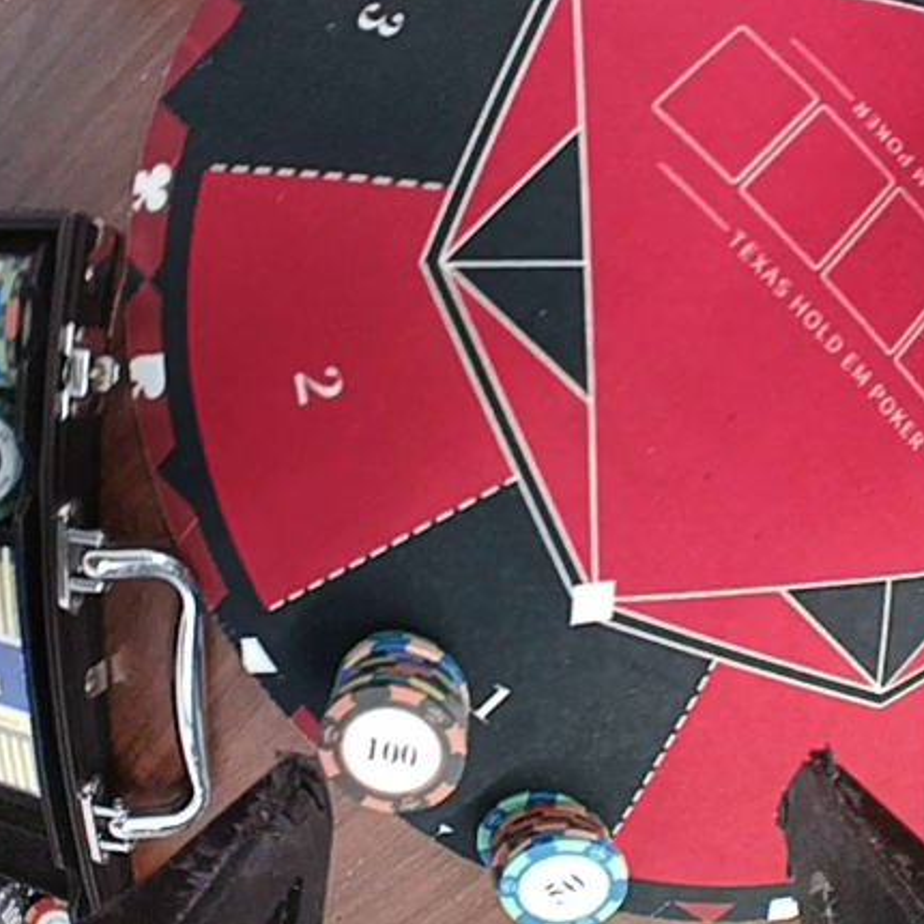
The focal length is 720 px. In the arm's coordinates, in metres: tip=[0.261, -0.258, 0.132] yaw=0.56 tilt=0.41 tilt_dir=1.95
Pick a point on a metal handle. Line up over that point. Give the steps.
Metal handle: at (93, 570)
Where the gripper would land: (532, 595)
Offset right in the picture: about -0.130 m
Offset up in the picture: about 0.011 m
Picture right, in the arm's axes = (cos(yaw), sin(yaw)) = (cos(0.56), sin(0.56)) = (0.847, 0.531)
Picture up, in the arm's axes = (-sin(yaw), cos(yaw)) = (-0.531, 0.847)
Move = offset right * picture right + offset up * picture up = -0.130 * (0.847, 0.531) + 0.011 * (-0.531, 0.847) = (-0.116, -0.060) m
Goal = tip + move = (0.261, -0.258) + (-0.116, -0.060) = (0.145, -0.318) m
Distance to move = sqrt((-0.116)^2 + (-0.060)^2) = 0.131 m
Lined up before the move (within 0.02 m)? 0.131 >= 0.02, so no
